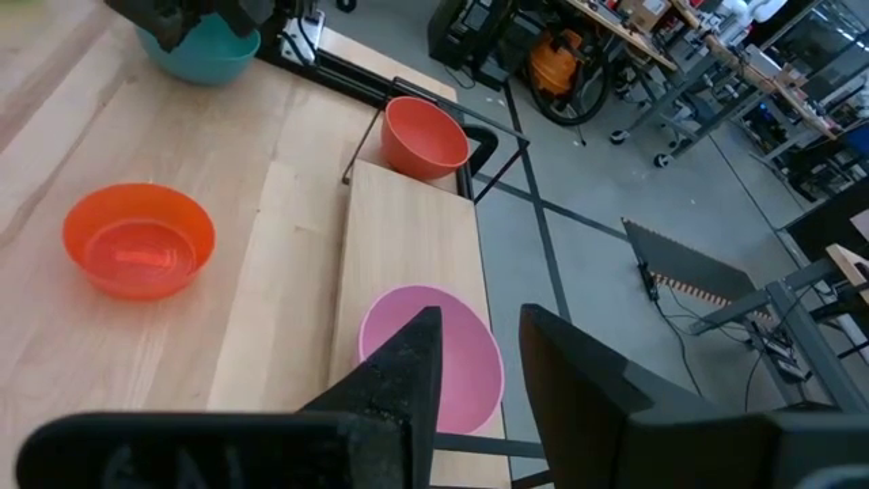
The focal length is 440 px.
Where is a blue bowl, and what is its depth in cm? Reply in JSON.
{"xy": [209, 60], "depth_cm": 54.0}
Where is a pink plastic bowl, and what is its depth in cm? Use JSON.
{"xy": [471, 378], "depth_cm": 43.5}
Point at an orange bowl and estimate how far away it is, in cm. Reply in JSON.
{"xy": [137, 226], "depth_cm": 44.5}
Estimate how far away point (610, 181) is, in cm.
314.3
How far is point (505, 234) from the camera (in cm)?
219.3
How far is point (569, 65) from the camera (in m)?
3.14
